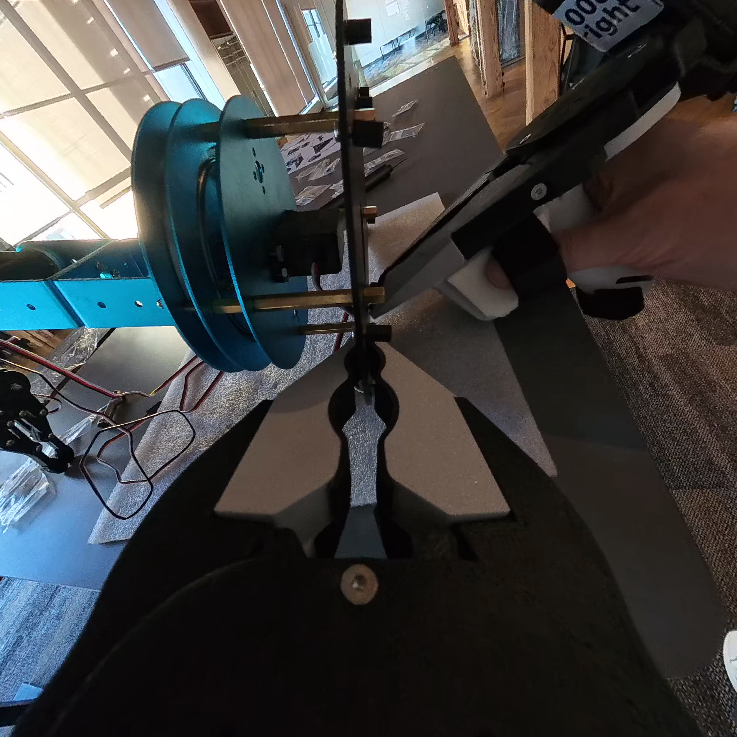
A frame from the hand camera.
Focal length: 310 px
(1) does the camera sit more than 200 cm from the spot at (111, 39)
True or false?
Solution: True.
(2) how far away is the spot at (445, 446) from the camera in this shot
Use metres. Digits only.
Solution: 0.079
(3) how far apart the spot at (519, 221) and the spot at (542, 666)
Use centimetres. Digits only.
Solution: 14.3
